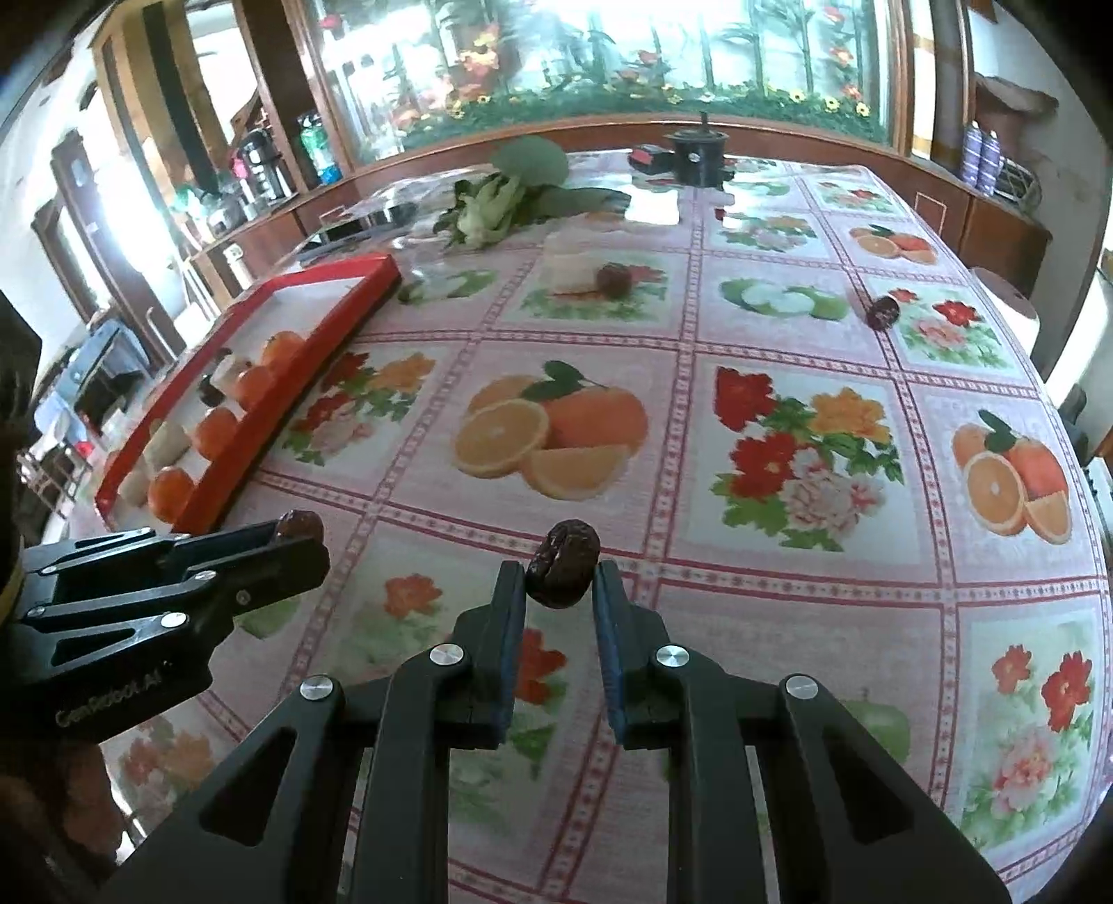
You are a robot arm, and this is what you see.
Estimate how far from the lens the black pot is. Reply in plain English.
It's about 13.9 in away.
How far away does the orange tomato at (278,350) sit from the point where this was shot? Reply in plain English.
9.8 in.
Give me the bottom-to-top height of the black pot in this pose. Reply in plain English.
I'd say 2.3 in.
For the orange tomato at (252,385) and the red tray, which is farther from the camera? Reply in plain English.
I think the orange tomato.
